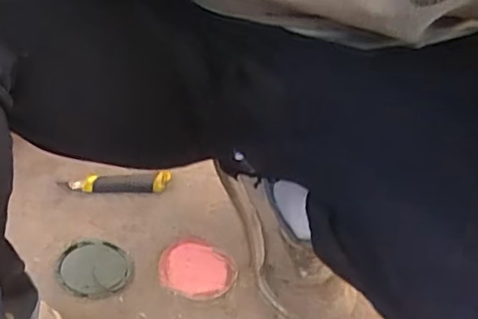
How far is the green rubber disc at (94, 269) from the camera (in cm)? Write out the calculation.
Opposite edges: (56, 269), (132, 269)
Real size ≈ 10.0 cm
Apparent size = 132 - 56 = 76 px
Focal length ≈ 560 px
Depth = focal length · real size / apparent size = 560 · 10.0 / 76 = 73.7 cm
